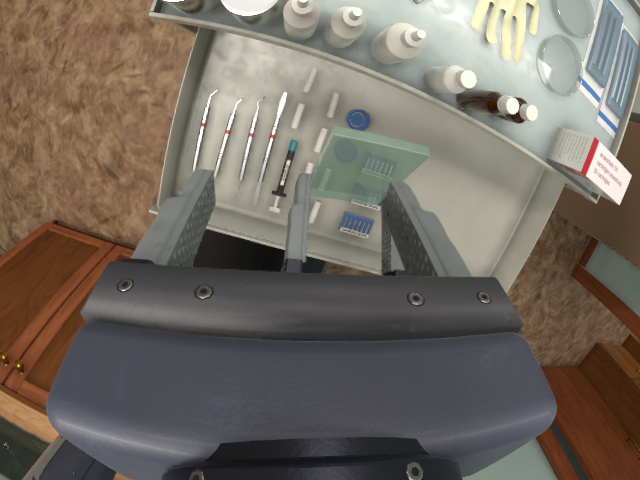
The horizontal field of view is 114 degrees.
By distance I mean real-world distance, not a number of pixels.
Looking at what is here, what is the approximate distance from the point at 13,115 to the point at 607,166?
6.605ft

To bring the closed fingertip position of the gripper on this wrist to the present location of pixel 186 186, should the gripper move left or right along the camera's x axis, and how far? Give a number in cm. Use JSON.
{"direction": "left", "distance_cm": 5.1}

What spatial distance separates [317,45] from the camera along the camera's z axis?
12.63 inches

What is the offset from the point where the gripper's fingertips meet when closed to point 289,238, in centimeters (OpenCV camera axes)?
(-1.4, 2.4, 8.1)

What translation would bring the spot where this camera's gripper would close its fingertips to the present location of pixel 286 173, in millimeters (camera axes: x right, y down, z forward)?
(-41, -75, 314)

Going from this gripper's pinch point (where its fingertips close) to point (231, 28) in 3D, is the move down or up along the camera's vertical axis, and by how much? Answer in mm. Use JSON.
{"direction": "up", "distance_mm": 206}

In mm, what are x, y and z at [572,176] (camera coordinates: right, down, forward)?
(416, -105, 408)

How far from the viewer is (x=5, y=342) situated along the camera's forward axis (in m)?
0.579

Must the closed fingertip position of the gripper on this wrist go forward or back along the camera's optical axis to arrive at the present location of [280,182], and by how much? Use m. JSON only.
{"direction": "forward", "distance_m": 0.320}

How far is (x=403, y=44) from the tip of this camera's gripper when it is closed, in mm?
203

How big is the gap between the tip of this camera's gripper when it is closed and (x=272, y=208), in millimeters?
348

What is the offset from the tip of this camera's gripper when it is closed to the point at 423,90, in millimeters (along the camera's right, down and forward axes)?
(136, -159, 189)

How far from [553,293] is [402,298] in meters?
2.160

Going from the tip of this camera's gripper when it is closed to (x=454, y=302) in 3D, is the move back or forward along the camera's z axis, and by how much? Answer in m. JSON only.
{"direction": "back", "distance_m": 0.086}

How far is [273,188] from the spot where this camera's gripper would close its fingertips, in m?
0.347

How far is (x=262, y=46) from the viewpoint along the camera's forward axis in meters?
0.401

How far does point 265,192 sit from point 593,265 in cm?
198.9

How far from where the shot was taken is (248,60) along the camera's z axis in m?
0.408

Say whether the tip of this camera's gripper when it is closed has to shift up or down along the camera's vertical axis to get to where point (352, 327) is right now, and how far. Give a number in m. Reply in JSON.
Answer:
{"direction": "down", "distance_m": 0.044}

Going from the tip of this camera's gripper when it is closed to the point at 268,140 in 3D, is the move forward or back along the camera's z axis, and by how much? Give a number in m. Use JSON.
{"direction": "forward", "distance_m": 0.295}
